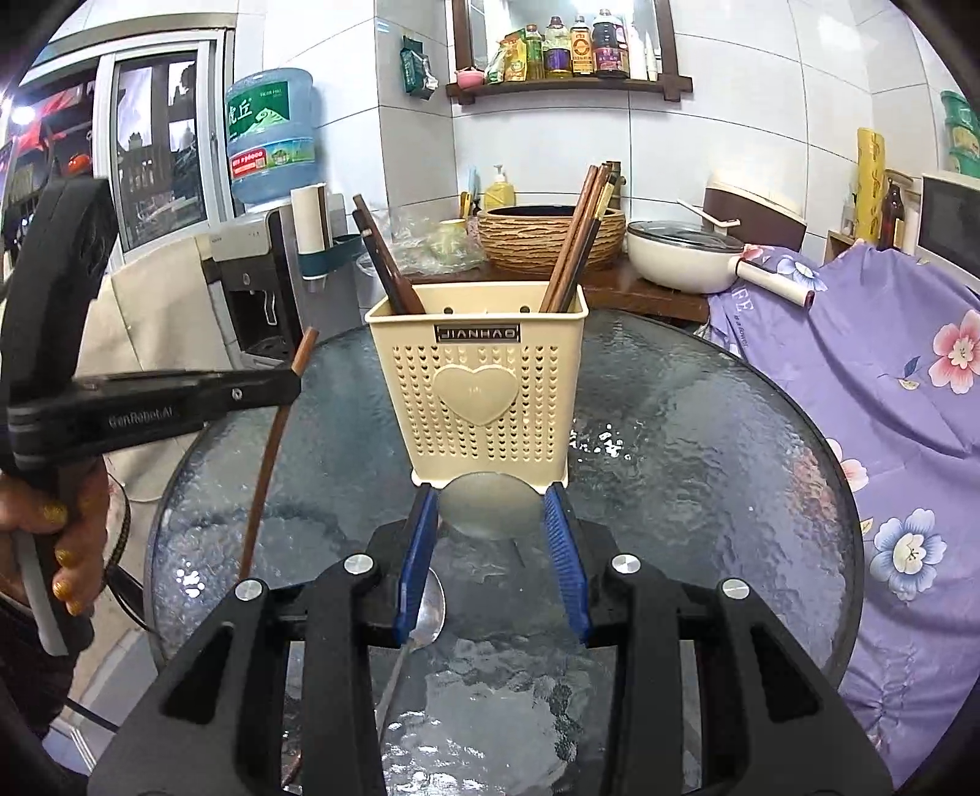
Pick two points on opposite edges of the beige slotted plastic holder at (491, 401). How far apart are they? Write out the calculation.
Actual span ~ 13.2 cm
Edges: (385, 379), (575, 389)
Span in pixels = sqrt((575 - 385)**2 + (389 - 379)**2) = 190 px
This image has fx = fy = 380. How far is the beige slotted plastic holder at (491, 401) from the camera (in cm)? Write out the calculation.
Depth = focal length * actual span / span in pixels = 380 * 13.2 / 190 = 26.4 cm
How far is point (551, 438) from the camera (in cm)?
27.2
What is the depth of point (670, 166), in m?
0.896
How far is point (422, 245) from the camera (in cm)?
93.8
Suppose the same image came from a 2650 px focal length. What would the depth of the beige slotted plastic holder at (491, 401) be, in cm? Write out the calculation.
Depth = focal length * actual span / span in pixels = 2650 * 13.2 / 190 = 184.1 cm
